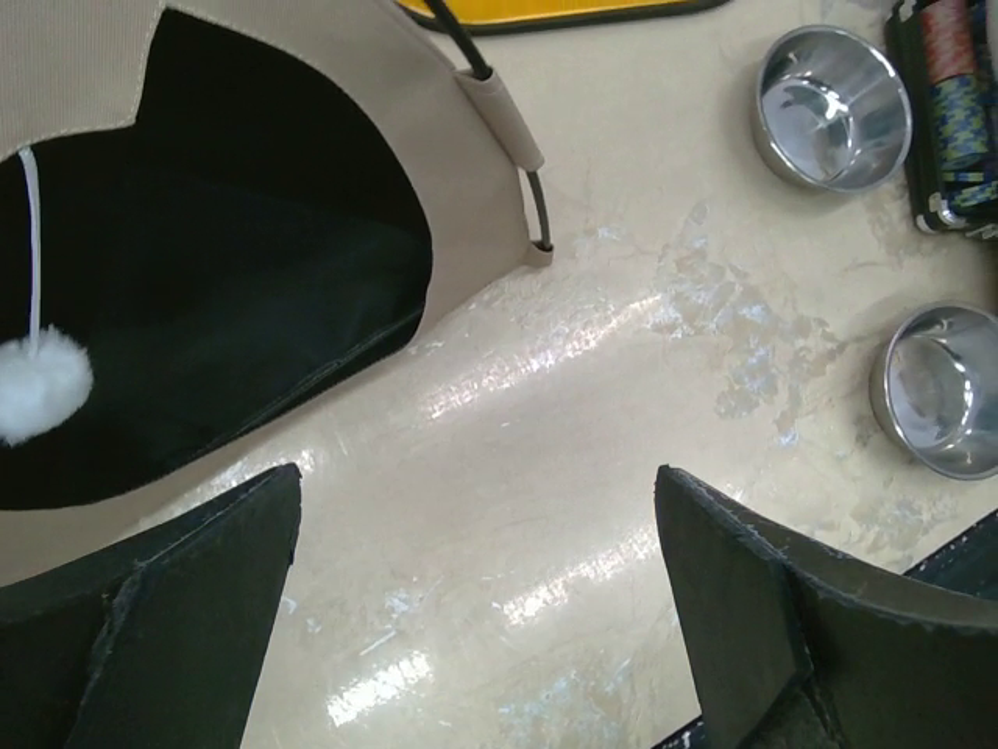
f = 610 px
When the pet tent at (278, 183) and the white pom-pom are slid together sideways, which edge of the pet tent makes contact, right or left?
left

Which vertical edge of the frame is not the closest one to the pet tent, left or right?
right

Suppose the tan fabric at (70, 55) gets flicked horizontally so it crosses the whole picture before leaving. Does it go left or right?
right

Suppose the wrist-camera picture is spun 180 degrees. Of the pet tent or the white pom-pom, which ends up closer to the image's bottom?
the pet tent

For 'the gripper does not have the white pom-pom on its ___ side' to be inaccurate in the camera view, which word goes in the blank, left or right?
left

